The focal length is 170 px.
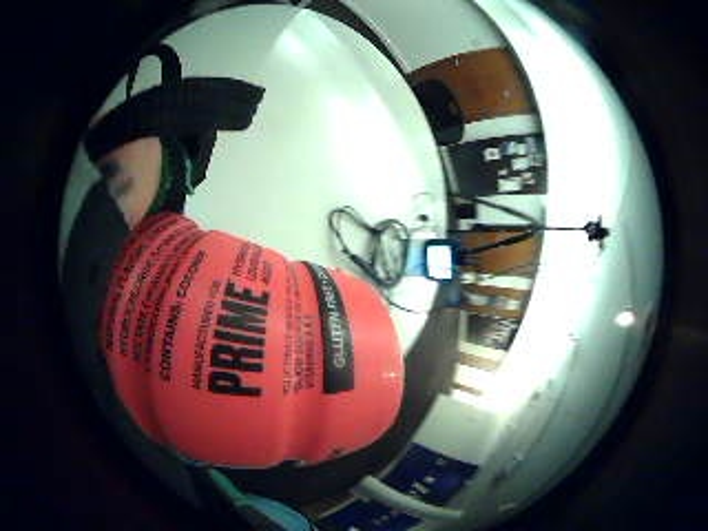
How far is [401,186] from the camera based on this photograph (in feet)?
1.557

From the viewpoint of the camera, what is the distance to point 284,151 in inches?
8.67

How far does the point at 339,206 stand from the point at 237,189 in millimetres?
182

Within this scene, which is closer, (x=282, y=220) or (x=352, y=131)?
(x=282, y=220)

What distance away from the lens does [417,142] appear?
574 mm

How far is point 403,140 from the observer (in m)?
0.498

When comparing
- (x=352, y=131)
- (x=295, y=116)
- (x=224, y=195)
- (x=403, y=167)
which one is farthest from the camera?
(x=403, y=167)

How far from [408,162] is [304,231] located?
1.478 ft

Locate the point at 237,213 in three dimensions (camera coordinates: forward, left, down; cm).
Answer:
(18.1, 15.6, -5.4)

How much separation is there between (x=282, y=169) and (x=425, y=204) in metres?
0.539

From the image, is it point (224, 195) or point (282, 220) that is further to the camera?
point (282, 220)

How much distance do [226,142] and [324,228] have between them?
0.210 m

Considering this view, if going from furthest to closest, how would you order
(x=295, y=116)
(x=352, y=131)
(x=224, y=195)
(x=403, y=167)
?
(x=403, y=167) → (x=352, y=131) → (x=295, y=116) → (x=224, y=195)

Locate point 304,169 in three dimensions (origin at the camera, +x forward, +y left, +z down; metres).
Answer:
(0.252, 0.092, -0.145)

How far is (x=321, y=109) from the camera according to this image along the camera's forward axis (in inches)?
10.35

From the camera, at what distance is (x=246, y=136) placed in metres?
0.179

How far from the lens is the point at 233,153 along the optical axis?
0.170 meters

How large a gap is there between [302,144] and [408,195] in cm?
36.1

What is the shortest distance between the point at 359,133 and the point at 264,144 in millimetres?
242

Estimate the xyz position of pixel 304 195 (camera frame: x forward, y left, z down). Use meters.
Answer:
(0.256, 0.090, -0.098)

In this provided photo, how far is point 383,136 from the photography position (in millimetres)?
416

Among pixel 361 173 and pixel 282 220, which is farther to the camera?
pixel 361 173

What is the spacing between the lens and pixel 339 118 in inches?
11.74
